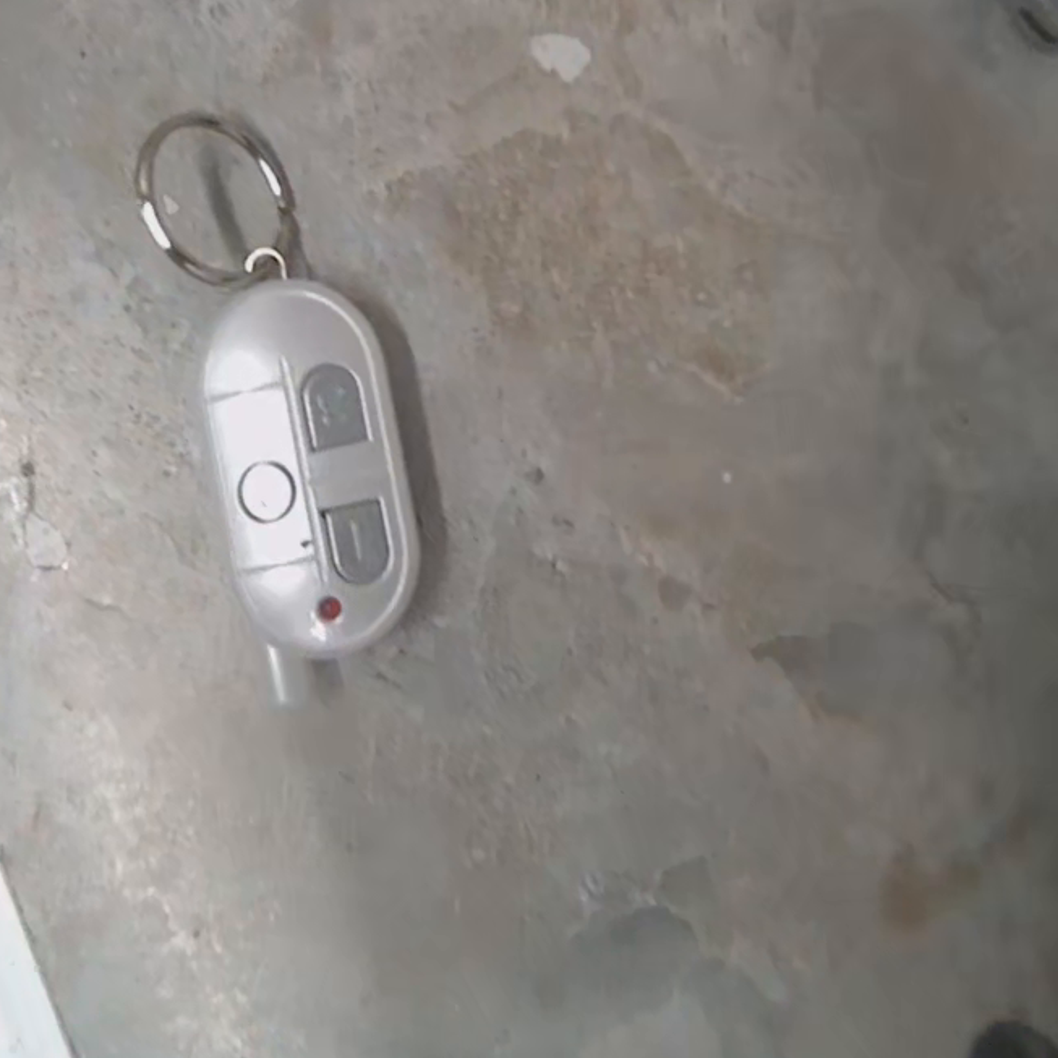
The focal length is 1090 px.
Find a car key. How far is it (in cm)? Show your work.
Pixel: (305, 459)
Edge pixels: (221, 118), (353, 651)
Span in the image = sqrt((353 - 221)^2 + (651 - 118)^2) = 549 px
Physical span ≈ 8.4 cm
Depth = focal length * physical span / span in the image = 1090 * 8.4 / 549 = 16.7 cm
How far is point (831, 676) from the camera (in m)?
0.18
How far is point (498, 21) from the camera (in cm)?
18.2
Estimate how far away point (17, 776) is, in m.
0.18
